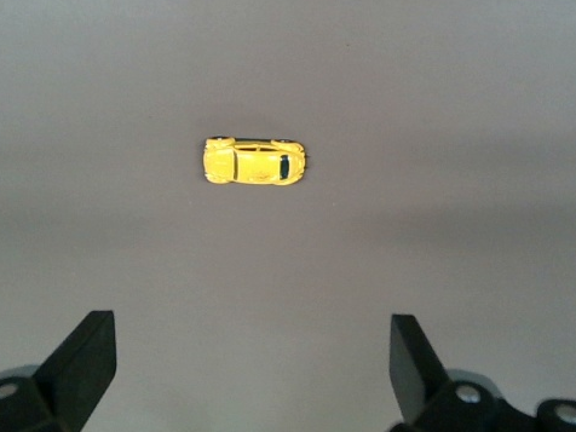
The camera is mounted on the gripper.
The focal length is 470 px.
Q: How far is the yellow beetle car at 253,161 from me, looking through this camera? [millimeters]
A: 467 mm.
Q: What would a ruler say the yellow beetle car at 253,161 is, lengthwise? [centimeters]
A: 10.5 cm.
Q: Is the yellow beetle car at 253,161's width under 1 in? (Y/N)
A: N.
